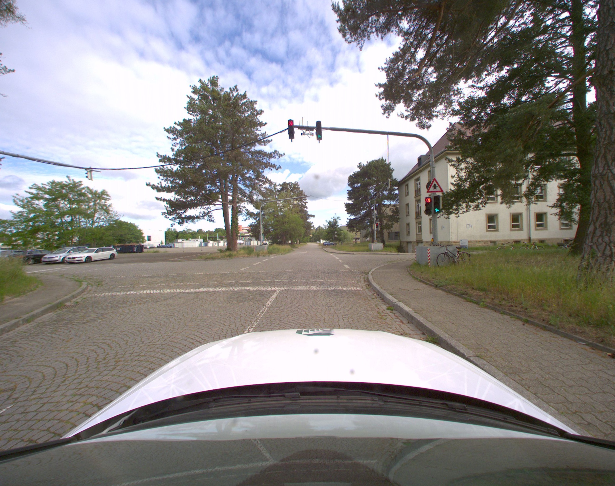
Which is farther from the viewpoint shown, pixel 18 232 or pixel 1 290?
pixel 18 232

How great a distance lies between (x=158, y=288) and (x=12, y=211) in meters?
35.8

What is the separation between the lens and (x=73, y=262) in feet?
72.7

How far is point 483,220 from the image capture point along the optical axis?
28233 mm

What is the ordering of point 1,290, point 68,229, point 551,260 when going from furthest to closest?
1. point 68,229
2. point 1,290
3. point 551,260

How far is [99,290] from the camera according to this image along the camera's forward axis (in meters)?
8.67

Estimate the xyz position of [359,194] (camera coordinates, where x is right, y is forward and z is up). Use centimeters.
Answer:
(863, 4163, 844)

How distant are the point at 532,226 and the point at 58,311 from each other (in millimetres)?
40407

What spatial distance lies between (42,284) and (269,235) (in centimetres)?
5044

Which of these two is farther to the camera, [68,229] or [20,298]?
[68,229]

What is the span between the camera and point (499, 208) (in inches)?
1111

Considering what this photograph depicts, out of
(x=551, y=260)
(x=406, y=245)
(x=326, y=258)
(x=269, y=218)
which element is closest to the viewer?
(x=551, y=260)

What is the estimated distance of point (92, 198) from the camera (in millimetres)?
33979

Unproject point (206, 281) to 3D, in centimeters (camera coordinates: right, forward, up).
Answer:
(-438, 953, -164)

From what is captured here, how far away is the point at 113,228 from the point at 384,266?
41.1 meters

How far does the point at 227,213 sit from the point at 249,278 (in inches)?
861

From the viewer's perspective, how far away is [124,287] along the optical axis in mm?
9067

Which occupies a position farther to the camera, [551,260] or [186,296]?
[186,296]

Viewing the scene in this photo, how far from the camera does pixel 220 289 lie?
778 cm

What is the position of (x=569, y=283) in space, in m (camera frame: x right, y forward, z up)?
(4.42, 3.95, -0.71)

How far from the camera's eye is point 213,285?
27.5 ft

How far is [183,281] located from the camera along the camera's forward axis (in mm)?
9930

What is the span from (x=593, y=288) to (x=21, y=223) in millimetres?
44692
